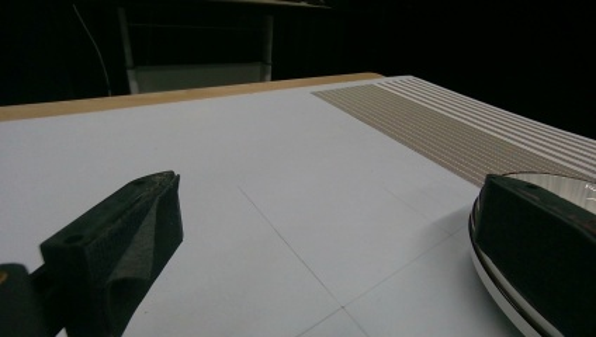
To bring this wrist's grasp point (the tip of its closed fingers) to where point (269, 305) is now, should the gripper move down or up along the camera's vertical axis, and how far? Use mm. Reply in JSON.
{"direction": "down", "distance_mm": 72}

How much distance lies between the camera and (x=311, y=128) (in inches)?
15.29

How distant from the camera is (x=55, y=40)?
127.6 cm

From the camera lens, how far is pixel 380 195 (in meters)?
0.281

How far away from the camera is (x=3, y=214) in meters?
0.212

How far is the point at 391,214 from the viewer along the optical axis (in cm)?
26.1

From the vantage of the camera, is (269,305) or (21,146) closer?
(269,305)

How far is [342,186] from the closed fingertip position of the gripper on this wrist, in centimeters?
17.8

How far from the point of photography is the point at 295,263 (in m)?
0.206

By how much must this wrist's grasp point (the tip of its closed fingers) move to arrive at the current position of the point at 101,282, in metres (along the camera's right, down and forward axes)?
(-0.046, 0.014, -0.058)

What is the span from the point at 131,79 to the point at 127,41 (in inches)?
6.84

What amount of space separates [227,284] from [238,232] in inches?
1.77

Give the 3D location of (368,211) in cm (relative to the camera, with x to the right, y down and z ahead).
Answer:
(6.1, 3.6, 26.2)

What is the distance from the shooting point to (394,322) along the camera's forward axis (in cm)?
17.7

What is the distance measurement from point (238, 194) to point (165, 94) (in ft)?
0.878

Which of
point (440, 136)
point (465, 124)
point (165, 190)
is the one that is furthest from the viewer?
point (465, 124)

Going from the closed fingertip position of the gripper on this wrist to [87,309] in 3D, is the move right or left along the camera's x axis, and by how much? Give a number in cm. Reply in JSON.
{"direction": "left", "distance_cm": 4.8}

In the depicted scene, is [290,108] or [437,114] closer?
[290,108]

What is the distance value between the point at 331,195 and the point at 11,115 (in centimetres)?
37.5

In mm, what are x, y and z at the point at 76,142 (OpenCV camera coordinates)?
(-221, -26, 301)

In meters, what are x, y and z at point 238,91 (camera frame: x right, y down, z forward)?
(-0.096, -0.123, 0.488)

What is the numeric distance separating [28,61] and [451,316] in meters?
1.716

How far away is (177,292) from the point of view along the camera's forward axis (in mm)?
178

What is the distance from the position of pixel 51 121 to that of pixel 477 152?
49.7 centimetres

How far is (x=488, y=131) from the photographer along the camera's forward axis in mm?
440

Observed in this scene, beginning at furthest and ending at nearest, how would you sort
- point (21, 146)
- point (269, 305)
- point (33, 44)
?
point (33, 44) > point (21, 146) > point (269, 305)

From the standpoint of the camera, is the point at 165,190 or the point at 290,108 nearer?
the point at 165,190
